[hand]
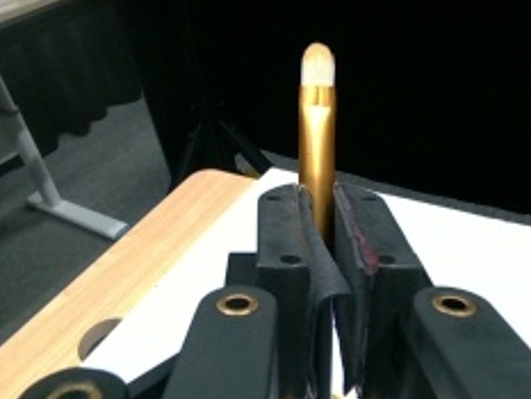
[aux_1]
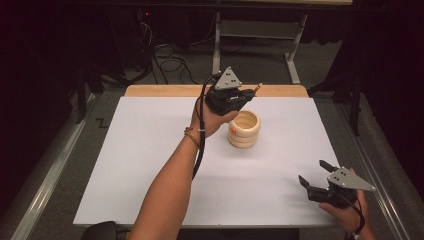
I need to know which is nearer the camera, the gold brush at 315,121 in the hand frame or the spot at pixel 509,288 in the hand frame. the gold brush at 315,121 in the hand frame
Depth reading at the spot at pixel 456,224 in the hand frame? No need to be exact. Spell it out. four hundred forty-four millimetres
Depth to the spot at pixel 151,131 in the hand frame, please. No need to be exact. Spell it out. two thousand one hundred forty-six millimetres
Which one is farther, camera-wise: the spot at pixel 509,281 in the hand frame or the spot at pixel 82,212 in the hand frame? the spot at pixel 82,212 in the hand frame
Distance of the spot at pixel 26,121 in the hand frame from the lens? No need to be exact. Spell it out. one thousand nine hundred sixty-eight millimetres
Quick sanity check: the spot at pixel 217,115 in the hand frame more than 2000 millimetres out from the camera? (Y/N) N
